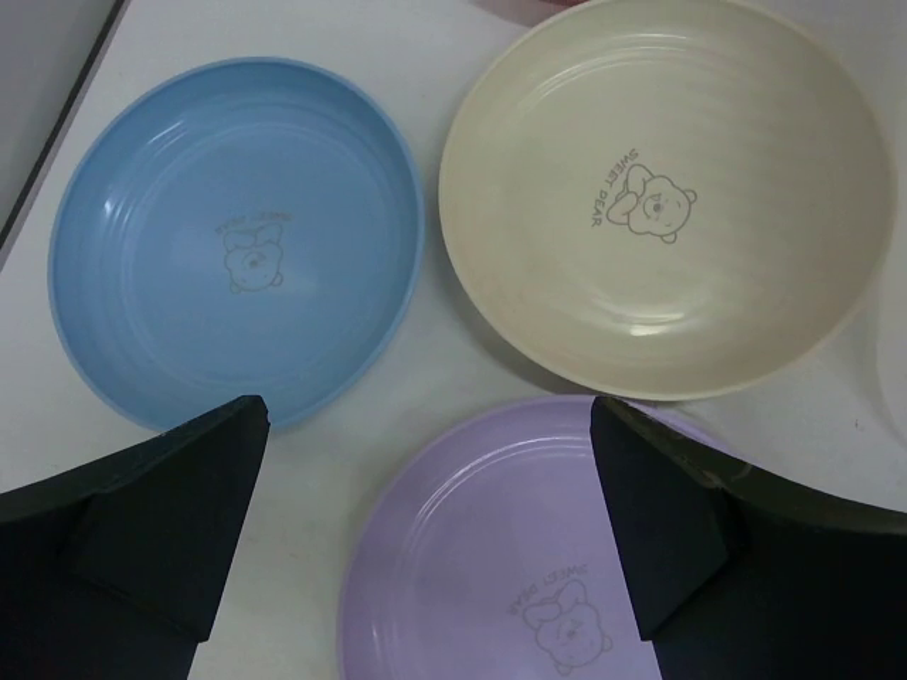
**To head to the cream plate at pixel x=666, y=199, should the purple plate at pixel x=495, y=553 move down or up in the image?
Options: down | up**
up

**To get to the purple plate at pixel x=495, y=553 in this view, which way must the blue plate at pixel x=234, y=234 slide, left or right?
Options: left | right**
right

**Would you say the gripper sits to the left of the cream plate at pixel x=666, y=199?
Options: Yes | No**
Yes

**Should the blue plate at pixel x=234, y=234 go down or up in the frame in order to reach the purple plate at pixel x=495, y=553?
Options: down | up**
down

